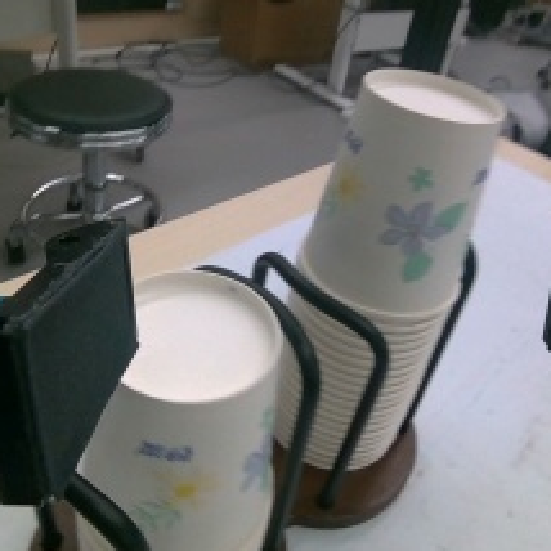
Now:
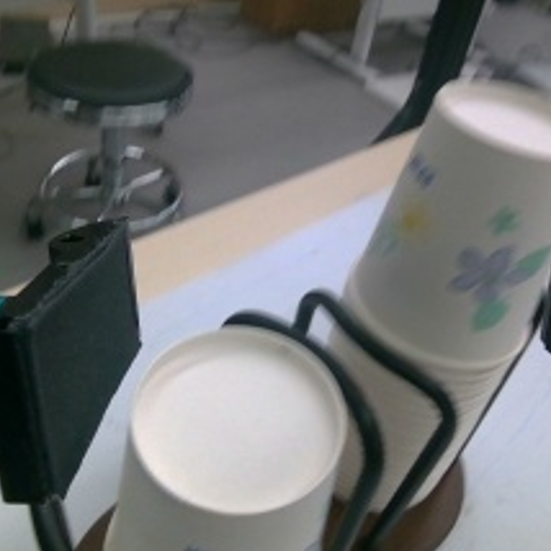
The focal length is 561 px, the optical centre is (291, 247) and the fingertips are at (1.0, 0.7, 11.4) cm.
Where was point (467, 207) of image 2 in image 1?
[390, 168]
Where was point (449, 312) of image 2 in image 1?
[381, 265]
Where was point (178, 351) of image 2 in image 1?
[141, 288]
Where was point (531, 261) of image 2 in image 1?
[449, 216]
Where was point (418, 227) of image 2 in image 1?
[351, 190]
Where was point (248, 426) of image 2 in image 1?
[197, 342]
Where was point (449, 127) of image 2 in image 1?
[371, 103]
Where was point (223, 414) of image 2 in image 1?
[176, 334]
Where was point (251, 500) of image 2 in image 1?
[196, 394]
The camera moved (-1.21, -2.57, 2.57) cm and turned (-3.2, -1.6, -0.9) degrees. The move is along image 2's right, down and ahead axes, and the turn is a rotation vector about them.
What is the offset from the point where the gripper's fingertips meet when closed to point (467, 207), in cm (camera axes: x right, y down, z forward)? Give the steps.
Same point in image 1: (390, 168)
Lens distortion: small
Corrected for the turn = (390, 168) rotated by (3.2, 1.6, 0.9) degrees = (409, 137)
Parallax in y = 137 - 207 = -70 px
Pixels from centre = 137 - 247 = -110 px
Depth = (focal length * move down - pixels from centre * move ahead) / parallax = (561 * (-2.57) - (-110) * 2.57) / (-70) = (-1441.77 - (-282.7)) / (-70) = -1159.07 / (-70) = 16.6 cm
Right of the camera = (x - centre x) * depth / focal length = (467 - 291) * 16.6 / 561 = 5.2 cm
Down from the camera = (y - centre y) * depth / focal length = (207 - 247) * 16.6 / 561 = -1.2 cm
Offset = (right, down, depth) - fingertips = (5.2, -1.2, 16.6) - (1.0, 0.7, 11.4) = (4.2, -1.9, 5.2) cm
Is that point where the fingertips would close? no
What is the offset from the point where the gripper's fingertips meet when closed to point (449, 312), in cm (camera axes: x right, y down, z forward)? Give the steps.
Same point in image 1: (381, 265)
Lens distortion: small
Corrected for the turn = (381, 265) rotated by (3.2, 1.6, 0.9) degrees = (397, 235)
Parallax in y = 235 - 312 = -77 px
Pixels from centre = 235 - 247 = -12 px
Depth = (focal length * move down - pixels from centre * move ahead) / parallax = (561 * (-2.57) - (-12) * 2.57) / (-77) = (-1441.77 - (-30.84)) / (-77) = -1410.93 / (-77) = 18.3 cm
Right of the camera = (x - centre x) * depth / focal length = (449 - 291) * 18.3 / 561 = 5.2 cm
Down from the camera = (y - centre y) * depth / focal length = (312 - 247) * 18.3 / 561 = 2.1 cm
Offset = (right, down, depth) - fingertips = (5.2, 2.1, 18.3) - (1.0, 0.7, 11.4) = (4.2, 1.4, 6.9) cm
Is that point where the fingertips would close? no
